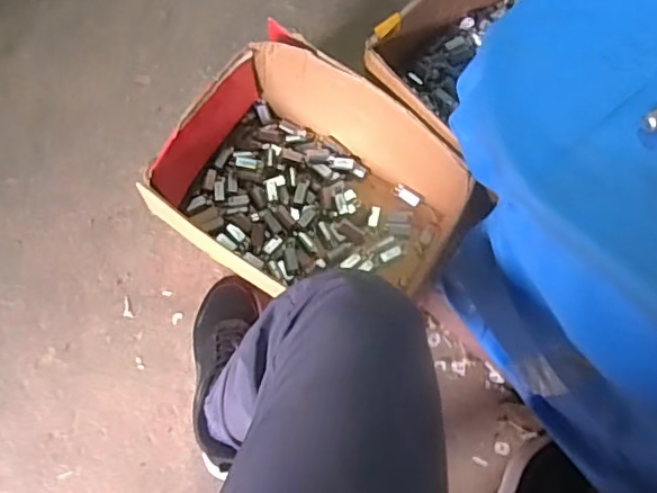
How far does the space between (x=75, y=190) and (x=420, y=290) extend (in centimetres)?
56.2

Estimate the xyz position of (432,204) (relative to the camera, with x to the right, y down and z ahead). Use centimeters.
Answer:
(15.7, -6.6, 98.0)

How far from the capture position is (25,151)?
3.365 feet

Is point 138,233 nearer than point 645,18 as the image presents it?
No

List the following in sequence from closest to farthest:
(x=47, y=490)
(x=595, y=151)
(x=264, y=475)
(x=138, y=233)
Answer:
1. (x=595, y=151)
2. (x=264, y=475)
3. (x=47, y=490)
4. (x=138, y=233)

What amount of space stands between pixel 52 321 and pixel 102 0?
566 millimetres

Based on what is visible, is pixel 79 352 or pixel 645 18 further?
pixel 79 352

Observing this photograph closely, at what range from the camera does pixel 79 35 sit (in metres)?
1.080

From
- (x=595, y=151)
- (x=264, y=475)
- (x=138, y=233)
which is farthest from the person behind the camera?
(x=138, y=233)

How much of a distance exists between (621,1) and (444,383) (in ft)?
2.182

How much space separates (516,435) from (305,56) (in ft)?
1.989

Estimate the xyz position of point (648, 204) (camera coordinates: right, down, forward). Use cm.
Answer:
(17.3, -2.4, 35.5)

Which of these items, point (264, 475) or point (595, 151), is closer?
point (595, 151)

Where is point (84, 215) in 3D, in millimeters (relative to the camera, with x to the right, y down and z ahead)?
(-385, -50, 1004)

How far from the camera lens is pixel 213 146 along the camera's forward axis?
0.965 m

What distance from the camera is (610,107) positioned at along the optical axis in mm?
365

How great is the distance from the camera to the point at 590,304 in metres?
0.397

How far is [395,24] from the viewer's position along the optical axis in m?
0.880

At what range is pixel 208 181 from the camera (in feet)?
3.256

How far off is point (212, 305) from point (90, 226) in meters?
0.237

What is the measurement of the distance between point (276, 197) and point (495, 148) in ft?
2.083

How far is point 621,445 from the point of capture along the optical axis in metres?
0.636

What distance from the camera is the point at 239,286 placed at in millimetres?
934
